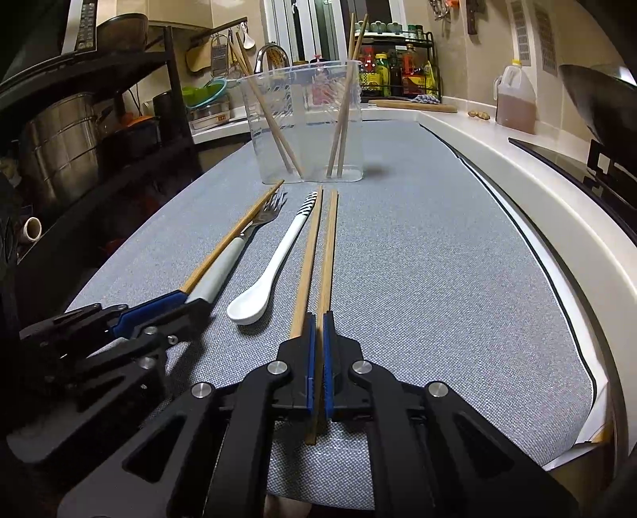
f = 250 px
Of the surface at (203, 197) and the surface at (292, 134), which is a longer way from the camera? -> I think the surface at (203, 197).
Which has more distance from the camera: the surface at (465, 332) or the surface at (425, 63)? -> The surface at (425, 63) is more distant.
what depth is the surface at (455, 147) at
Give it in centimetres. -> Around 35 cm.
what depth is the surface at (141, 356) at
Give it in centimetres. -> Roughly 8 cm.
So how far away from us is the surface at (376, 54) in this picture, in centimetres? -> About 82 cm from the camera.
